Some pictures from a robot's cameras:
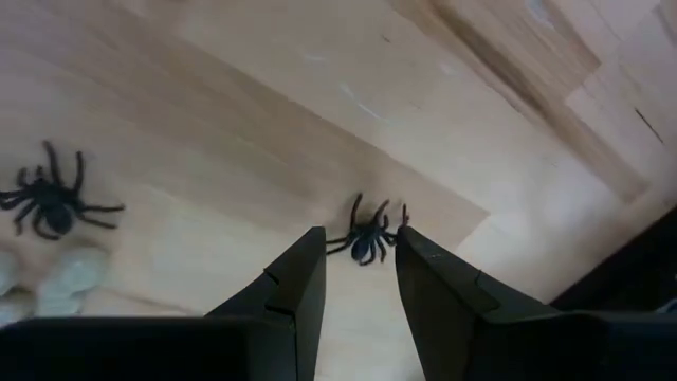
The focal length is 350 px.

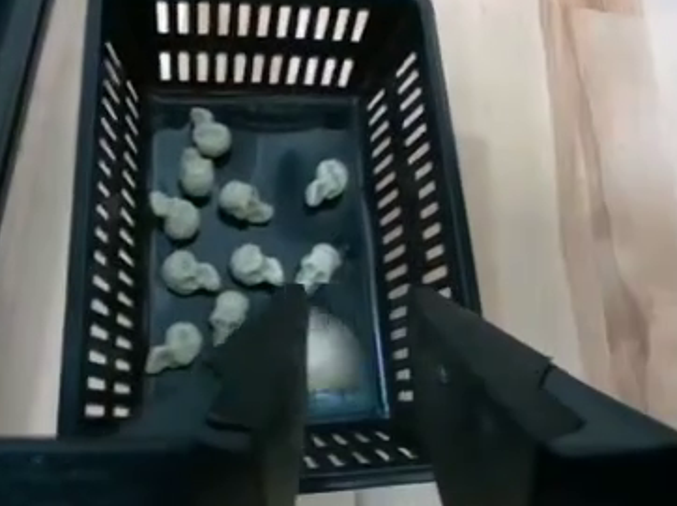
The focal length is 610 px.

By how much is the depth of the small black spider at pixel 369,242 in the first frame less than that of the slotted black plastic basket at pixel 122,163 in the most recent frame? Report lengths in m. 0.074
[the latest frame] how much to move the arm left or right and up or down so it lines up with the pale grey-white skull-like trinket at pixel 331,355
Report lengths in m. left 0.001, then down 0.065
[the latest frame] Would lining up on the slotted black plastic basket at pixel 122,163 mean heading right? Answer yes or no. no
